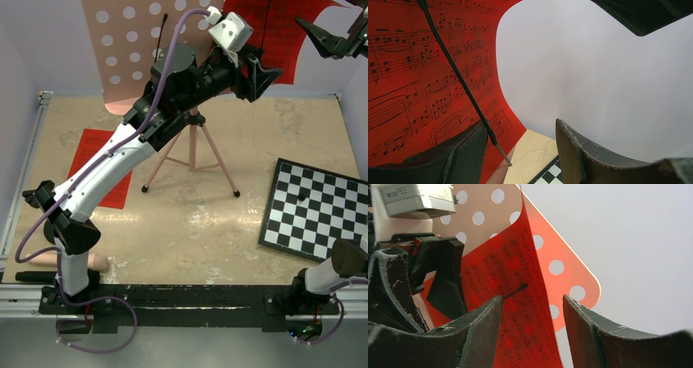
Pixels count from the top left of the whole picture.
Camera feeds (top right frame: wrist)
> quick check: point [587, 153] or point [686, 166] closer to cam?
point [686, 166]
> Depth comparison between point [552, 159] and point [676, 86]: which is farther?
point [552, 159]
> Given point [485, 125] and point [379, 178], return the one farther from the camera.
point [485, 125]
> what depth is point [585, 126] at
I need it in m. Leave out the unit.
0.698
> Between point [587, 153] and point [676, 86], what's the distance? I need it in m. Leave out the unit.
0.553
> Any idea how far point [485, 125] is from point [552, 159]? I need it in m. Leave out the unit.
0.595
